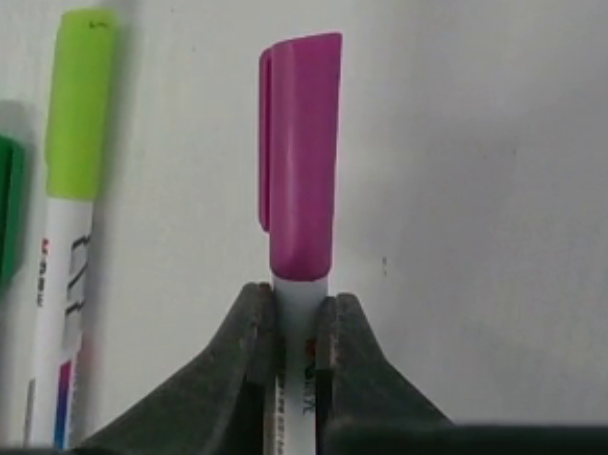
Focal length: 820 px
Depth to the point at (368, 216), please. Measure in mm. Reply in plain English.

I'd say 175 millimetres.

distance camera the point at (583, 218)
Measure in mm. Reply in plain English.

Looks like 164 millimetres.

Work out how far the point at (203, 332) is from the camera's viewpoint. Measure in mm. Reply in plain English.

183 millimetres or so.

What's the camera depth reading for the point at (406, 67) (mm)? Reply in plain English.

Roughly 172 millimetres from the viewpoint.

